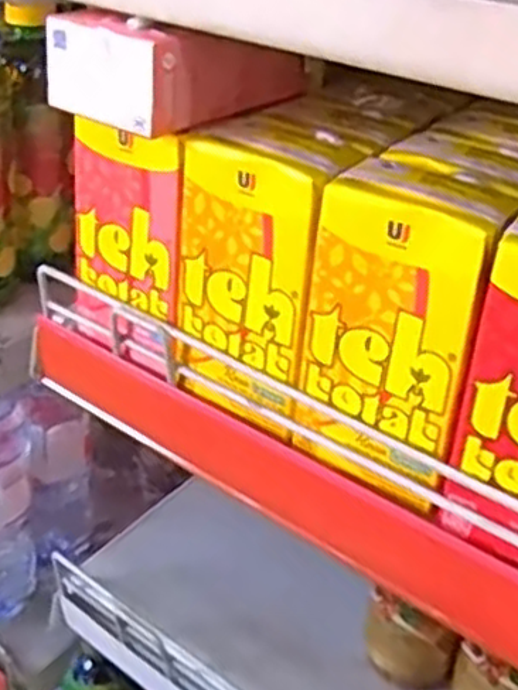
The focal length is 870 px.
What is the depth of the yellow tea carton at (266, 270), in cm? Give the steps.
Endpoints: (283, 119), (207, 402)
Actual size: about 12.8 cm
Size in the image = sqrt((283 - 207)^2 + (402 - 119)^2) = 293 px
Distance from the camera = focal length * actual size / size in the image = 870 * 12.8 / 293 = 38.0 cm
